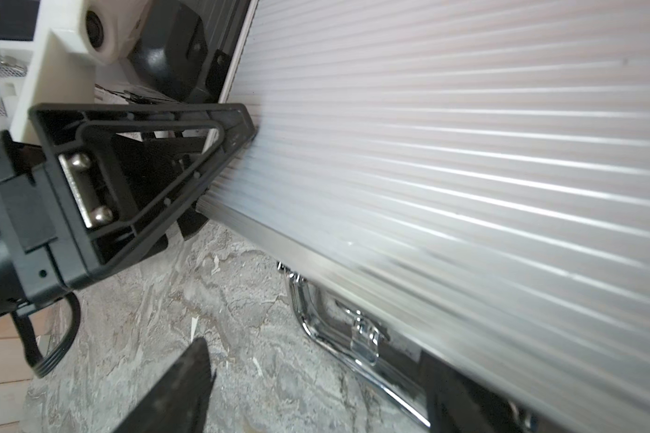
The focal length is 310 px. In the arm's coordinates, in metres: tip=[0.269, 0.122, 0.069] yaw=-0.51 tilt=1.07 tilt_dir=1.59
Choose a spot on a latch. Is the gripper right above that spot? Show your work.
Latch: pixel (366, 337)
Spot straight below the gripper: (322, 357)
Offset right in the picture ≈ -0.024 m (measured in the arm's xy plane; from this camera angle, the point appears right of the landing spot)
Offset up in the picture ≈ 0.002 m
Picture right, in the arm's axes = (cos(yaw), sin(yaw)) = (cos(-0.51), sin(-0.51)) = (0.873, -0.488)
Picture up, in the arm's axes = (-sin(yaw), cos(yaw)) = (0.488, 0.873)
Move = offset right × picture right + offset up × picture up = -0.024 × (0.873, -0.488) + 0.002 × (0.488, 0.873) = (-0.020, 0.013) m
New position = tip + move = (0.269, 0.122) + (-0.020, 0.013) = (0.249, 0.135) m
Distance to move = √((-0.020)² + 0.013²) = 0.024 m
Lined up (within 0.02 m)? 0.024 ≥ 0.02, so no
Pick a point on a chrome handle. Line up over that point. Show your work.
Chrome handle: pixel (325, 337)
Spot straight below the gripper: (322, 357)
Offset right in the picture ≈ -0.052 m
Offset up in the picture ≈ 0.002 m
Picture right, in the arm's axes = (cos(yaw), sin(yaw)) = (cos(-0.51), sin(-0.51)) = (0.873, -0.488)
Picture up, in the arm's axes = (-sin(yaw), cos(yaw)) = (0.488, 0.873)
Move = offset right × picture right + offset up × picture up = -0.052 × (0.873, -0.488) + 0.002 × (0.488, 0.873) = (-0.044, 0.027) m
New position = tip + move = (0.269, 0.122) + (-0.044, 0.027) = (0.225, 0.149) m
Distance to move = √((-0.044)² + 0.027²) = 0.052 m
Lined up before moving (within 0.02 m)? 0.052 ≥ 0.02, so no
